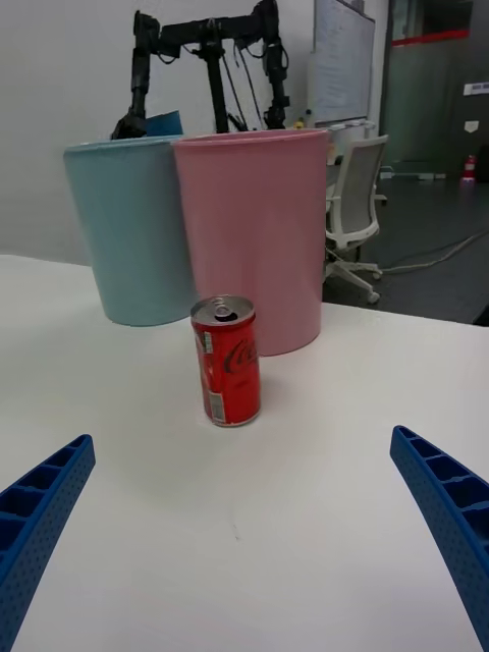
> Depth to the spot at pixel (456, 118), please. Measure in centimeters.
The spot at pixel (456, 118) sits about 584.1 cm away.
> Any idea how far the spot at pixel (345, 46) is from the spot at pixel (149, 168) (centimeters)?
Best guess: 400.0 cm.
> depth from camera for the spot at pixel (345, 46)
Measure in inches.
138.5 in or so.
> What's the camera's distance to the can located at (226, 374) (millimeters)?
Depth: 319 mm.
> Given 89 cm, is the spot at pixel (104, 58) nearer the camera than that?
No.
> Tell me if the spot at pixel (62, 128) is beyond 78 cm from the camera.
Yes.
